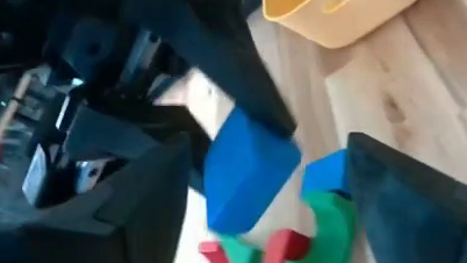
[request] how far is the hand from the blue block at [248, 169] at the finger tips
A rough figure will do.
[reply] 1 centimetre.
